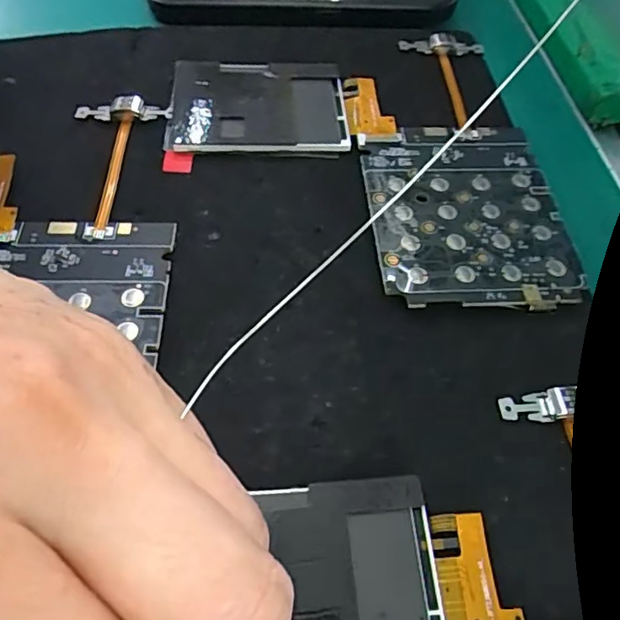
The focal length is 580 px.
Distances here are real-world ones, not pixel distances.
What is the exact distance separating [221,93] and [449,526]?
16.4cm

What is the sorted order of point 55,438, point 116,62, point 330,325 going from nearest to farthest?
1. point 55,438
2. point 330,325
3. point 116,62

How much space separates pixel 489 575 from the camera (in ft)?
0.420

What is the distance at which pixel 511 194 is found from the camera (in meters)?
0.192

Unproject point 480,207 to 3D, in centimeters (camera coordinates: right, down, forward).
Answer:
(5.6, -3.3, 18.8)

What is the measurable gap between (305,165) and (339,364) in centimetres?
7.9

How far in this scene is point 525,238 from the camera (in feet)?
0.595

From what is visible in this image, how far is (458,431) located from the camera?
149 millimetres

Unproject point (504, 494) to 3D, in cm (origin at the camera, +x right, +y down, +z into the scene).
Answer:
(4.8, 4.5, 14.2)

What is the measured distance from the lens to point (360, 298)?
6.64 inches

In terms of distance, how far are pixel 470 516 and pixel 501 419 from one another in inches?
1.17

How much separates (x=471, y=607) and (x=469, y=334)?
7.0cm

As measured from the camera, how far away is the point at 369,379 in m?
0.157

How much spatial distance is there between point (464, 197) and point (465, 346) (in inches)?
2.20

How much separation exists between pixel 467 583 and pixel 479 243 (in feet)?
0.320

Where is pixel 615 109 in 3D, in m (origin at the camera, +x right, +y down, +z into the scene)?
(0.143, -0.094, 0.271)

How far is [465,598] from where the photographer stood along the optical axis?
0.126 m

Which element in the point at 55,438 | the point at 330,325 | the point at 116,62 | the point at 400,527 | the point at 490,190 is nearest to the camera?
the point at 55,438

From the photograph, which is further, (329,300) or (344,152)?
(344,152)

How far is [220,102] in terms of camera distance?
20.7 centimetres

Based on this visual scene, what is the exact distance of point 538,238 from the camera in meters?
0.182

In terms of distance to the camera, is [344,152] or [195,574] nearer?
[195,574]

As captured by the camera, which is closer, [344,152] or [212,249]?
[212,249]
